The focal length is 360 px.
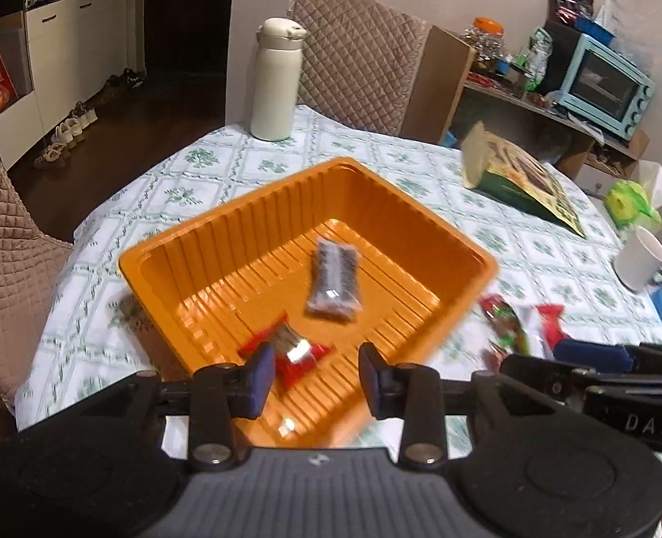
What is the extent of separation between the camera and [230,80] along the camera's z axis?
125.8 centimetres

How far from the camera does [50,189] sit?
4.575 feet

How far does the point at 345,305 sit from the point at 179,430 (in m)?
0.17

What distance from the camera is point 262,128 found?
0.51 meters

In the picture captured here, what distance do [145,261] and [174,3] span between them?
2.98 metres

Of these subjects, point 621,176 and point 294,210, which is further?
point 621,176

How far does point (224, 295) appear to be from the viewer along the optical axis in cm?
32.2

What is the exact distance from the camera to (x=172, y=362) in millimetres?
268

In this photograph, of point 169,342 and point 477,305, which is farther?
point 477,305

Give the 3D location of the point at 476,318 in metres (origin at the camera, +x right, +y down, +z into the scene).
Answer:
(0.153, 0.053, 0.358)

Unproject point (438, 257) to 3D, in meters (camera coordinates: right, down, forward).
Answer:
(0.109, -0.011, 0.356)

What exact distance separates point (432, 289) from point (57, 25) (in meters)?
2.40

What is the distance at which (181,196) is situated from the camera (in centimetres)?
40.3

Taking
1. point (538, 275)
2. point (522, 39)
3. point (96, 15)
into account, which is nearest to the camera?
point (538, 275)

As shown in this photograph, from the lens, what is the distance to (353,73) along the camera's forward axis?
1.03 meters

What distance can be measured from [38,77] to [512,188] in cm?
227.6

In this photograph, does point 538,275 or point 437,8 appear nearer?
point 538,275

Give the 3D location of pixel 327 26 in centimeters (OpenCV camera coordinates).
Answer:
(-0.6, -73.8, 92.8)

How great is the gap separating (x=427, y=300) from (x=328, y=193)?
15.7 cm

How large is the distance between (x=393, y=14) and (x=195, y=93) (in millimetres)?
1875

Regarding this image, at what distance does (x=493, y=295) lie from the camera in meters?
0.36

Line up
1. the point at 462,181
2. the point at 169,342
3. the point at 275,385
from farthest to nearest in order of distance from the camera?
the point at 462,181
the point at 275,385
the point at 169,342

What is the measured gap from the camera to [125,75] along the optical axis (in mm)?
2189
